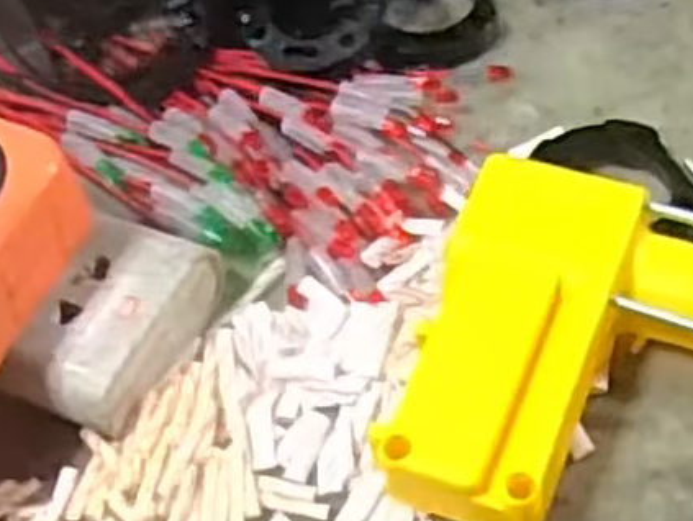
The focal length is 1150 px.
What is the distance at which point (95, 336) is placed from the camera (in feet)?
1.109

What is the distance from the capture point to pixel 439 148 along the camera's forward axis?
15.56 inches

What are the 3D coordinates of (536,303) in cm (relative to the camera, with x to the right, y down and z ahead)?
(5.3, 1.2, 31.5)

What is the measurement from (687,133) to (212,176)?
0.161 meters

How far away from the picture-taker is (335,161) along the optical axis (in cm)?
38.6

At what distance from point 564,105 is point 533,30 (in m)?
0.040

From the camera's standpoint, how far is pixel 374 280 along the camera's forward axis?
36.4 centimetres

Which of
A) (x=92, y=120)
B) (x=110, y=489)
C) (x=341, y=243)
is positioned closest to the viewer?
(x=110, y=489)

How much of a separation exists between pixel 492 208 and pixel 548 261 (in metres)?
0.025

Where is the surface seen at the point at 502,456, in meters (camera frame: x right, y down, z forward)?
(0.040, 0.051, 0.295)

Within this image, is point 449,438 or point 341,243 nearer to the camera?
point 449,438

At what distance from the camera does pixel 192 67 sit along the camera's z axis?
424 mm

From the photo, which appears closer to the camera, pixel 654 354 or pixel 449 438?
pixel 449 438

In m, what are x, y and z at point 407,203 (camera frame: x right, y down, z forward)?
(0.020, -0.018, 0.379)

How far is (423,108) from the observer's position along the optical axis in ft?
1.342

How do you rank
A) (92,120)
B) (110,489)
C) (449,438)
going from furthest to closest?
(92,120) → (110,489) → (449,438)

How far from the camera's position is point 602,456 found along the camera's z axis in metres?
0.317

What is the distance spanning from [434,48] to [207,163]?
0.101 m

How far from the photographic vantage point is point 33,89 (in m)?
0.424

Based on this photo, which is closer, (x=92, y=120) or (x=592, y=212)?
(x=592, y=212)

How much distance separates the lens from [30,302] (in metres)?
0.333

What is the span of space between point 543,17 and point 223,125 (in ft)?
0.430

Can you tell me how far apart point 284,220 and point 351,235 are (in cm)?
2.3
